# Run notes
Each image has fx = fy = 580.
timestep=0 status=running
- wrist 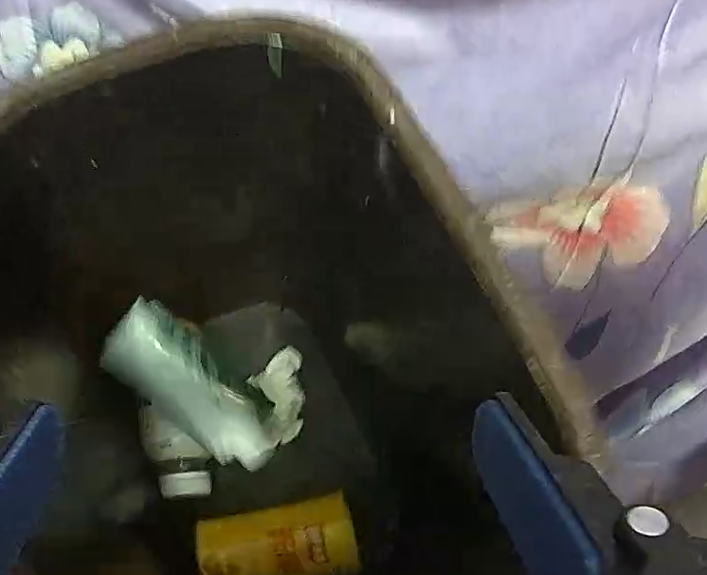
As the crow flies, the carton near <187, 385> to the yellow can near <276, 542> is thirteen centimetres.
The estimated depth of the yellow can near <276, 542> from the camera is thirty-nine centimetres.
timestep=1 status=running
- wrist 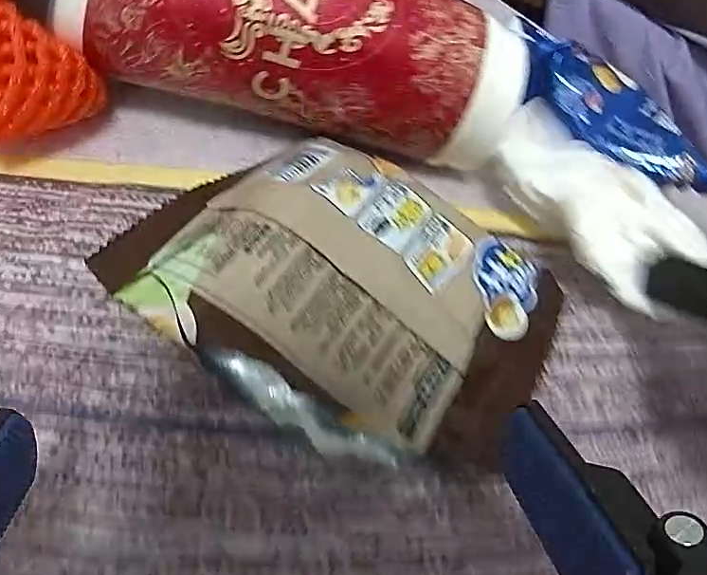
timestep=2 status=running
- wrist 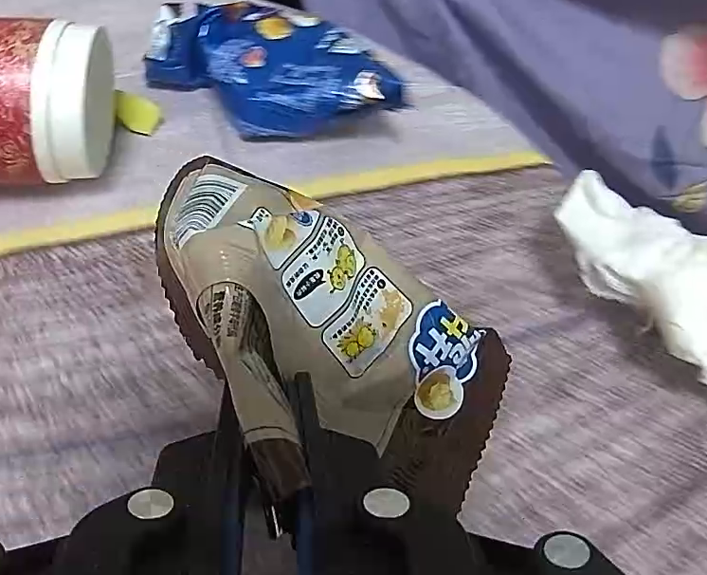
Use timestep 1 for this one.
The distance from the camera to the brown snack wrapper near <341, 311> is sixteen centimetres.
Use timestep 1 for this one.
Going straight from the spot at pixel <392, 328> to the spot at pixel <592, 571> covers ten centimetres.
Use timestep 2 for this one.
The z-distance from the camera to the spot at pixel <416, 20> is forty-nine centimetres.
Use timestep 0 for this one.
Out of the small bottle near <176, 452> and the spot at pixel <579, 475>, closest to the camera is the spot at pixel <579, 475>.
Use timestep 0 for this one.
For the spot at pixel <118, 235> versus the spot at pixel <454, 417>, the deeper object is the spot at pixel <118, 235>.
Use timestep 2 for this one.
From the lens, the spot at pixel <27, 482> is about fourteen centimetres away.
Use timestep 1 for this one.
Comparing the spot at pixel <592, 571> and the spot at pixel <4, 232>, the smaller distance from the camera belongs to the spot at pixel <592, 571>.
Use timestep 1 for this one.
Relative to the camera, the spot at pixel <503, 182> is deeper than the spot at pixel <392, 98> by five centimetres.
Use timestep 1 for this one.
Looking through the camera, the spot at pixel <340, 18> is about seventeen centimetres away.
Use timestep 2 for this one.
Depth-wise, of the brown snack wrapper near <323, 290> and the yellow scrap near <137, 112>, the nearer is the brown snack wrapper.
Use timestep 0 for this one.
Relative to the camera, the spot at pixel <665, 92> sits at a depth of thirty centimetres.
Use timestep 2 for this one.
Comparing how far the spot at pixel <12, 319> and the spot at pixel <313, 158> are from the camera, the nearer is the spot at pixel <12, 319>.
